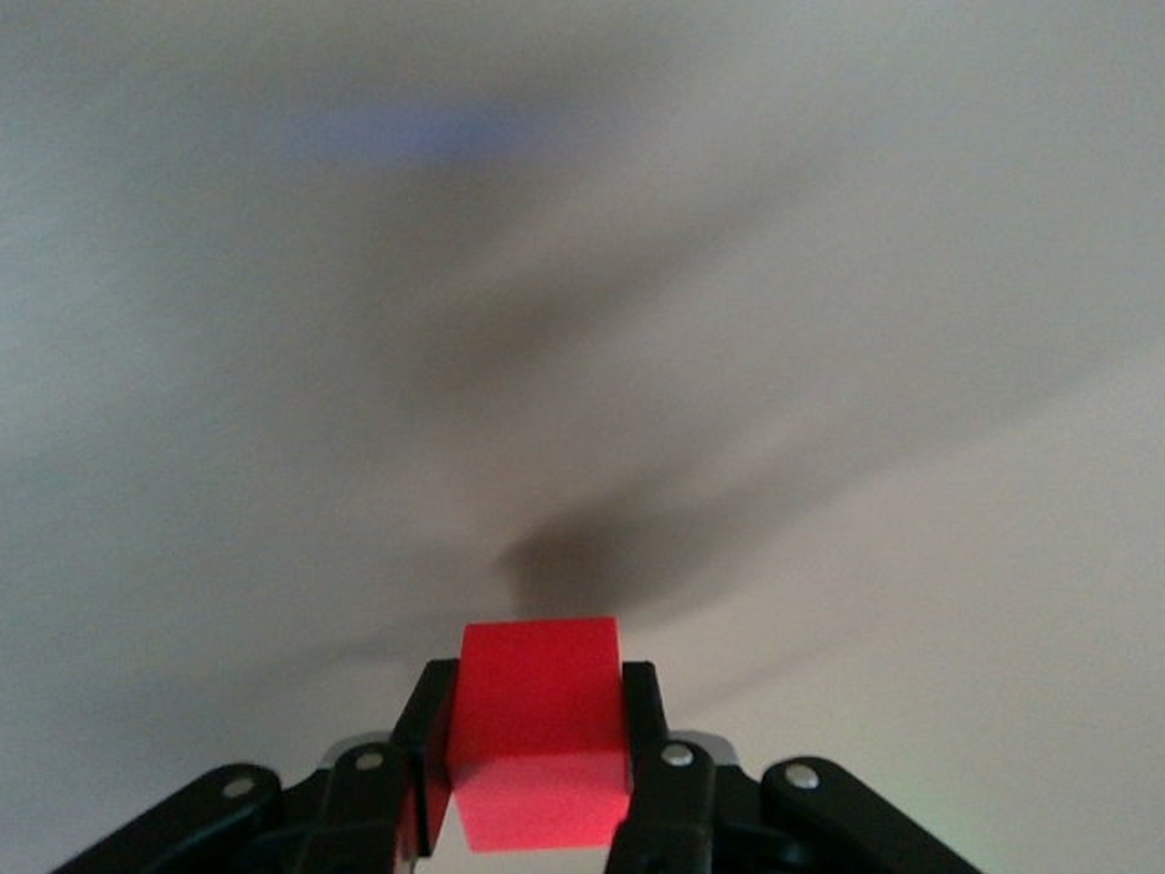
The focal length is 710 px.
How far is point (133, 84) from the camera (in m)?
0.103
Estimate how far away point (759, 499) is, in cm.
17.2
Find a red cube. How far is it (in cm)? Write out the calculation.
Position in the image: (539, 732)
Edge pixels: (449, 740), (627, 731)
Apparent size = √((627 − 449)² + (740 − 731)²) = 178 px
True size ≈ 3.3 cm
Distance = focal length × true size ÷ apparent size = 710 × 3.3 ÷ 178 = 13.2 cm
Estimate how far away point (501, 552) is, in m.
0.171
